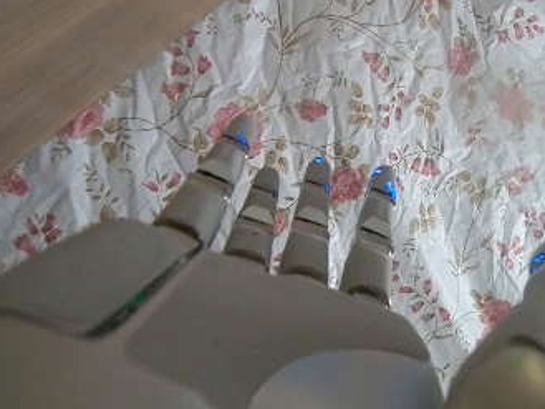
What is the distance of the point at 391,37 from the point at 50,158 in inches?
19.49

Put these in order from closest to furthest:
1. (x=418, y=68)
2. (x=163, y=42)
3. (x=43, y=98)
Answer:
1. (x=43, y=98)
2. (x=163, y=42)
3. (x=418, y=68)

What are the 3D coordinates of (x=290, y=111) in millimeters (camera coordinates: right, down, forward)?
(31, -130, 561)

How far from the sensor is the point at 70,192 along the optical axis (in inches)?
20.64

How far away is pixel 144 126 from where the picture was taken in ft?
1.75

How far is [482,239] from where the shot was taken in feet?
1.93

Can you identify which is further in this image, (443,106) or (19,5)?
(443,106)

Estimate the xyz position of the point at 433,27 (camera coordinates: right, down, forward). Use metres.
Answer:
(0.263, -0.268, 0.558)

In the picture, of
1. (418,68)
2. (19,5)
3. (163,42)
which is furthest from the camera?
(418,68)

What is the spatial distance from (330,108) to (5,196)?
1.386 ft

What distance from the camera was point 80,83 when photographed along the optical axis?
0.45m

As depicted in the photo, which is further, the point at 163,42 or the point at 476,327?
the point at 476,327

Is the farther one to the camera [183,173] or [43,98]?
[183,173]

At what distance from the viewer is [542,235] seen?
585 millimetres

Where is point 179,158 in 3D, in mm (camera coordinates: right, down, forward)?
(-120, -60, 539)

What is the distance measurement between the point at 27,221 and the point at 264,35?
1.234 ft

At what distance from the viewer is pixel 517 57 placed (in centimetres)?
55.6

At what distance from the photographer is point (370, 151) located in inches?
22.11

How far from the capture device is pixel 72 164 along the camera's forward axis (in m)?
0.52

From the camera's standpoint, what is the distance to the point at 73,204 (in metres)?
0.53

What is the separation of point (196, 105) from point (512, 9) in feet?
1.75

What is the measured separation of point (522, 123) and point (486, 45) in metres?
0.14

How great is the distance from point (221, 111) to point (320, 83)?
151 mm
